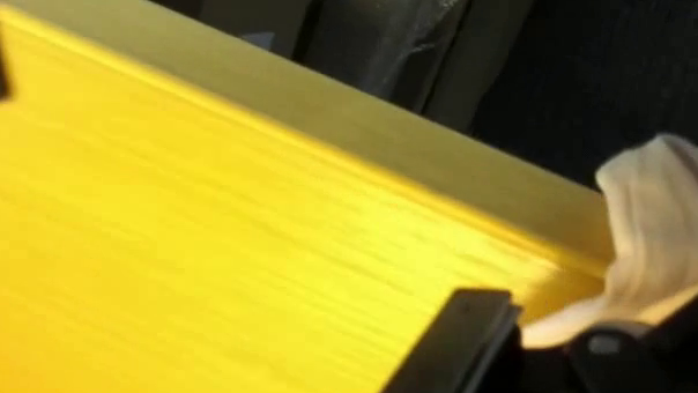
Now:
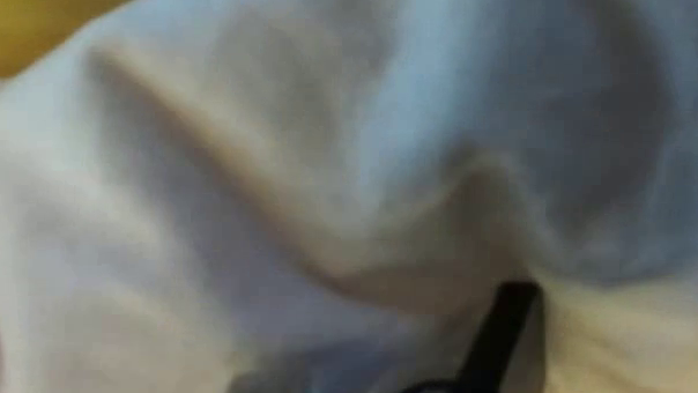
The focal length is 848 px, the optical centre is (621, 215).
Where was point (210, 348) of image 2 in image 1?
out of view
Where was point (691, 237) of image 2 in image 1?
out of view
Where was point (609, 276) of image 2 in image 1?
out of view
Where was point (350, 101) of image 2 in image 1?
out of view
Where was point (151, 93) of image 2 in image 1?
out of view
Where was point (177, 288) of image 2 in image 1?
out of view
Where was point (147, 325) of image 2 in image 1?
out of view
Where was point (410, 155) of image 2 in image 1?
out of view
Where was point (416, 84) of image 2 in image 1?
out of view
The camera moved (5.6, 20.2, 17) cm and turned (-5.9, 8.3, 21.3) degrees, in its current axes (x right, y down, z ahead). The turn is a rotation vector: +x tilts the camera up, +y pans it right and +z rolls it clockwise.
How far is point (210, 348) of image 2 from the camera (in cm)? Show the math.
Same point in image 1: out of view, so can't triangulate
Depth by eye ≈ 12.7 cm
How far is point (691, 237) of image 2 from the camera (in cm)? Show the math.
Same point in image 1: out of view, so can't triangulate
Depth by eye ≈ 12.7 cm
